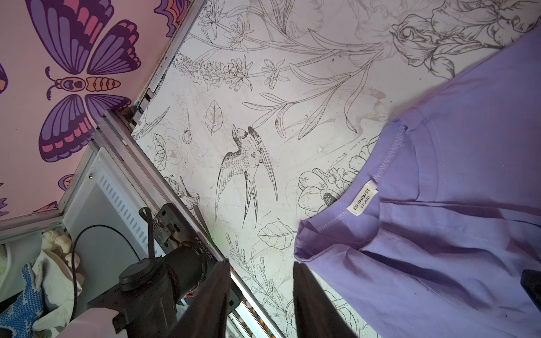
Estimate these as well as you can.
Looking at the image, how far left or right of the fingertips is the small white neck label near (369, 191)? 13.4 centimetres right
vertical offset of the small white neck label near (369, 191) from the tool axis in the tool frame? 4.7 centimetres down
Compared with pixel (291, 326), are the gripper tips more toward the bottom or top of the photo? top
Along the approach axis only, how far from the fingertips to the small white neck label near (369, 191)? 13.5 centimetres
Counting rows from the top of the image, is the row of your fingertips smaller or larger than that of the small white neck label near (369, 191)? larger
